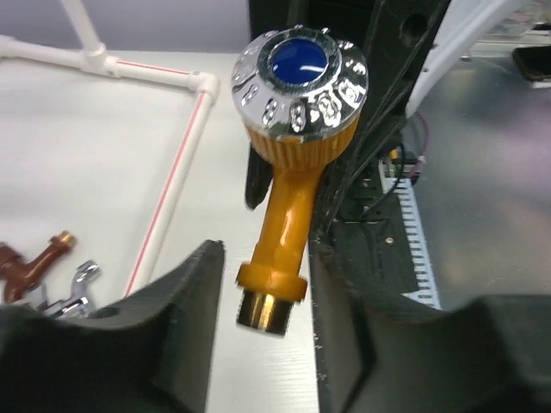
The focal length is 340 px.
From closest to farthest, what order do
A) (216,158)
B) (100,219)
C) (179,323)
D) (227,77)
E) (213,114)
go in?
1. (179,323)
2. (100,219)
3. (216,158)
4. (213,114)
5. (227,77)

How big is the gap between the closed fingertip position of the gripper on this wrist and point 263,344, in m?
0.288

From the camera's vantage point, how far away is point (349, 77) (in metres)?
0.094

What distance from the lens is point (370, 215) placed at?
47.5 cm

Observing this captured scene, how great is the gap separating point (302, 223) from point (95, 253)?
1.301 feet

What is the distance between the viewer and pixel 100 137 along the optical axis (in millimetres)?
518

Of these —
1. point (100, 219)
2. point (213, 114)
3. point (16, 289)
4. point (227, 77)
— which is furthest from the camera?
point (227, 77)

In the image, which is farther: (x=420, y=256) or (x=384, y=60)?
(x=420, y=256)

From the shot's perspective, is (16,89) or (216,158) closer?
(216,158)

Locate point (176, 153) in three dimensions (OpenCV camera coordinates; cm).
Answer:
(-15.3, -8.3, 51.4)

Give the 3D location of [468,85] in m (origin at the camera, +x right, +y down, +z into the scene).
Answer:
(0.357, -0.228, 0.622)

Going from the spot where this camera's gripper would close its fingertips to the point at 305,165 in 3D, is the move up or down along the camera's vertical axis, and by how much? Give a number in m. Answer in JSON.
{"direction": "up", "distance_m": 0.032}

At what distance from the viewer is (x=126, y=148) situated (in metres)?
0.512

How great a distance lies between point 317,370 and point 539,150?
51.7cm

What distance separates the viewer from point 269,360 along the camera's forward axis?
392 millimetres

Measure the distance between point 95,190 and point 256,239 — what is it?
0.242 m

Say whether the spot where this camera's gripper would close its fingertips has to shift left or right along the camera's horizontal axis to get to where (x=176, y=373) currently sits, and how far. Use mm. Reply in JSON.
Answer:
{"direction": "left", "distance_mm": 19}

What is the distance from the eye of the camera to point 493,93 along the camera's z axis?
24.27 inches

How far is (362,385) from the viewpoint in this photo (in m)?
0.071

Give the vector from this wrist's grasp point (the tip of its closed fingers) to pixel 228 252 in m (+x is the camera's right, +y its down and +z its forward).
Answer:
(-0.060, 0.040, 0.298)

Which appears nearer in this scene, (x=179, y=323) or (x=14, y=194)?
(x=179, y=323)

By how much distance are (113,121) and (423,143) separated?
50.1 cm

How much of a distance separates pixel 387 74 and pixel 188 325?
105mm

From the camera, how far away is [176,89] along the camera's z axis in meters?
0.572

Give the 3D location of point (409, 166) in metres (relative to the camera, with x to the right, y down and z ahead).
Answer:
(0.207, -0.065, 0.525)

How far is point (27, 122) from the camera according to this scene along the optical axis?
523 mm

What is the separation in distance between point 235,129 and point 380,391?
50.9 centimetres
